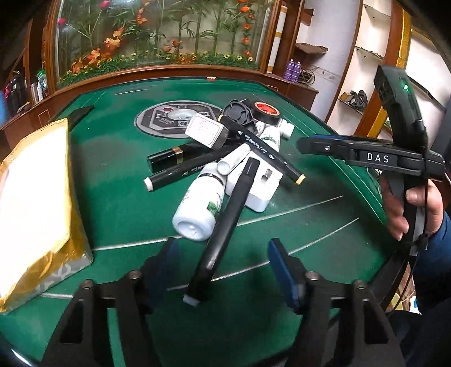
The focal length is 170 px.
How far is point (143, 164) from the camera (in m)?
0.21
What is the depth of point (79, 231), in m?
0.10
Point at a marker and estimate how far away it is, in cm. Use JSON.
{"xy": [171, 175], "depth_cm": 18.3}
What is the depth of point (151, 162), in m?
0.19
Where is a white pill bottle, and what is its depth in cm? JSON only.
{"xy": [194, 217], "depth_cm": 12.6}
